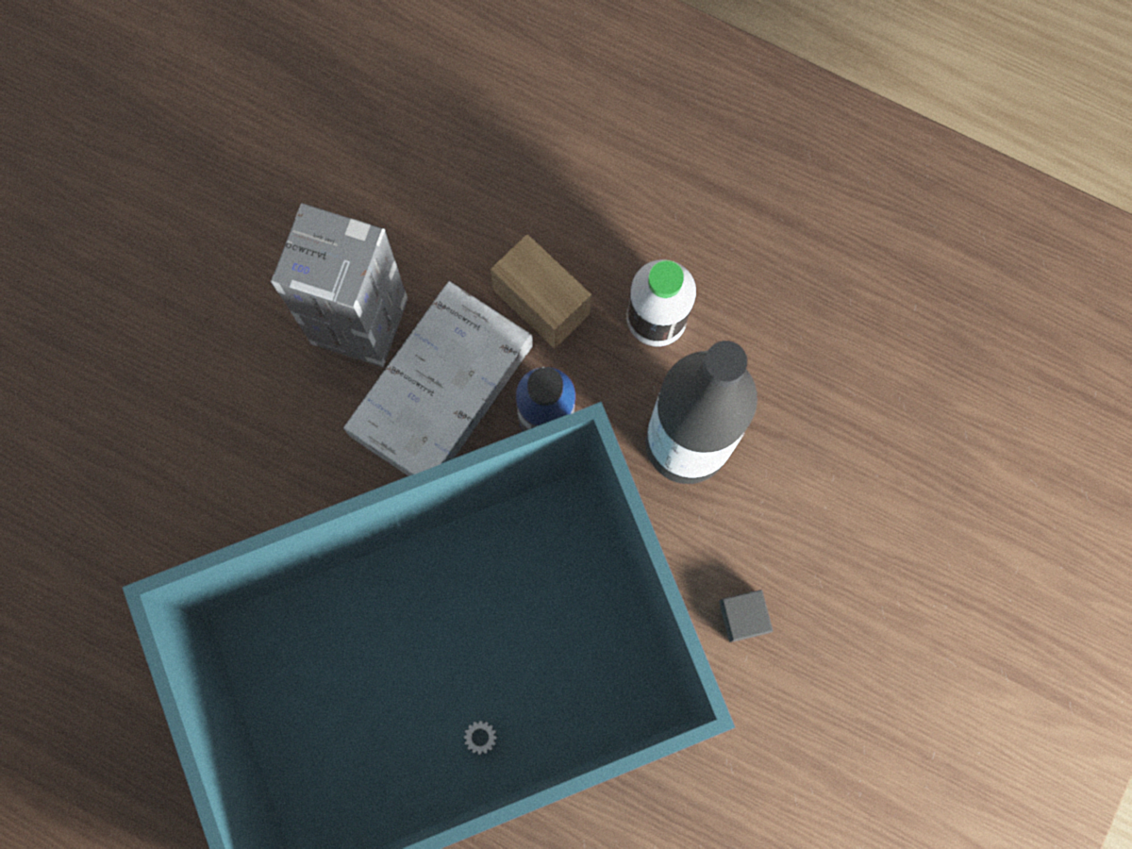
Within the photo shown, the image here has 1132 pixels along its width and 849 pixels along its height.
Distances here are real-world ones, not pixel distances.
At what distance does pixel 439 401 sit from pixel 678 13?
1.495 feet

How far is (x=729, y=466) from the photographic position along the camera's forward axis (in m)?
1.300

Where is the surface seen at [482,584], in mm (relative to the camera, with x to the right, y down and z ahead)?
(-74, 142, 1273)

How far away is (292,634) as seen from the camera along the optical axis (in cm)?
126.2

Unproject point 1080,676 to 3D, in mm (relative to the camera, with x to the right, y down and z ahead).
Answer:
(454, 223, 1264)

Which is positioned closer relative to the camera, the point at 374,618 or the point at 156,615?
the point at 156,615

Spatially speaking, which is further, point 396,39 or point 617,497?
point 396,39

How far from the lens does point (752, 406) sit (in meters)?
1.111

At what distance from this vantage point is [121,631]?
126.4 centimetres

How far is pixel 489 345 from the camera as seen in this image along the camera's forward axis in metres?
1.280

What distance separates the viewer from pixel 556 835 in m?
1.232

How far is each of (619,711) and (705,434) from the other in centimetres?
29.1

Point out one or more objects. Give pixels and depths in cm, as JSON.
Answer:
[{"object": "block", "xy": [745, 616], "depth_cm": 124.6}, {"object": "bottle", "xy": [701, 413], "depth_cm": 108.3}]

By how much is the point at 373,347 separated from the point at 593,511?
0.804 feet

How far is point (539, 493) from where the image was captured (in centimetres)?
129.0

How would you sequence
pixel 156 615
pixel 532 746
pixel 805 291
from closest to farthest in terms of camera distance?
pixel 156 615, pixel 532 746, pixel 805 291

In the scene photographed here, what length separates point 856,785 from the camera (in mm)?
1243

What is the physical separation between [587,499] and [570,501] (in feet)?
0.051
